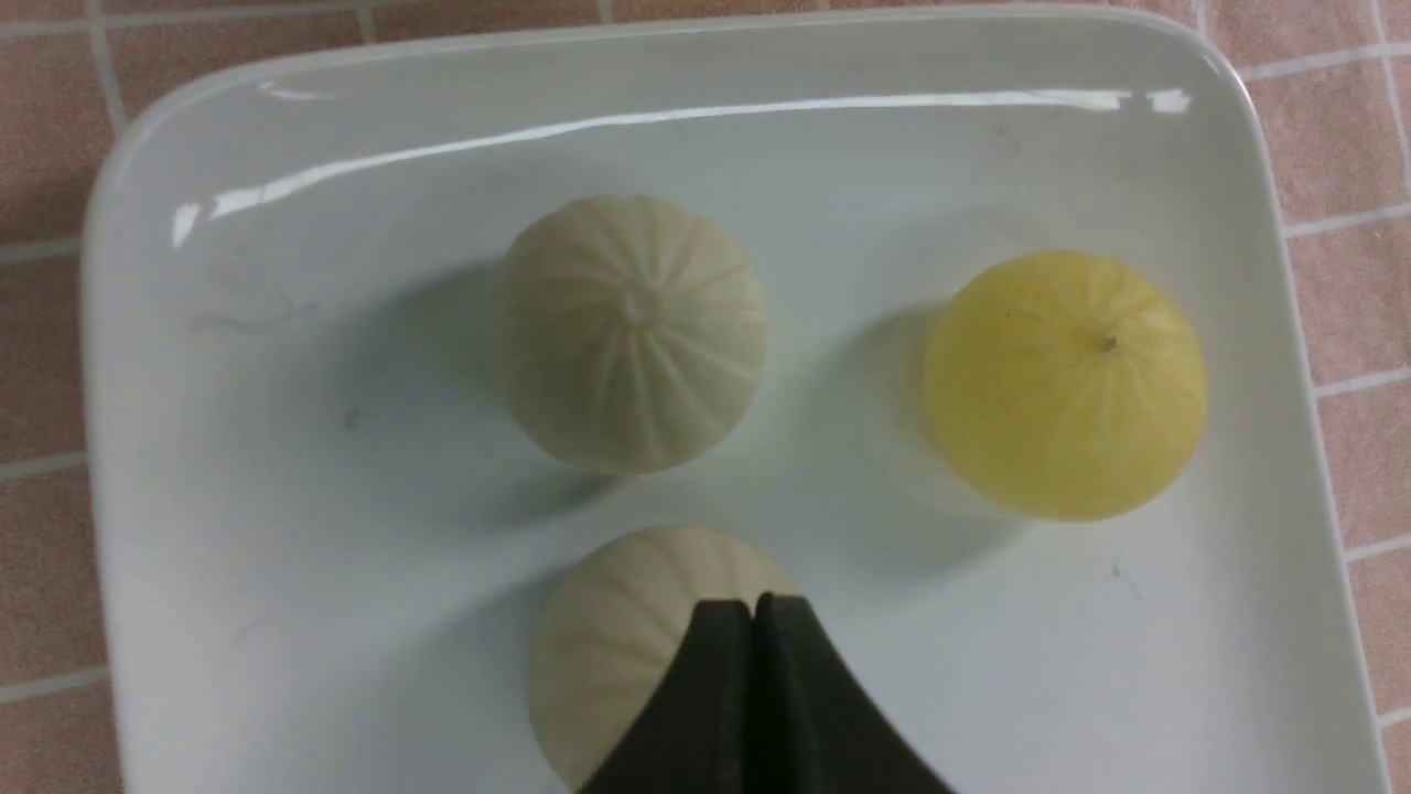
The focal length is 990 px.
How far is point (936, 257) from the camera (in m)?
0.22
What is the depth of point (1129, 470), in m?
0.19
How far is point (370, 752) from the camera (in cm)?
18.9
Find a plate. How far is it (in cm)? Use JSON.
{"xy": [275, 463], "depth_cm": 18.8}
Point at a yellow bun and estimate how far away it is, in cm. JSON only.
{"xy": [1065, 387], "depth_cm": 18.0}
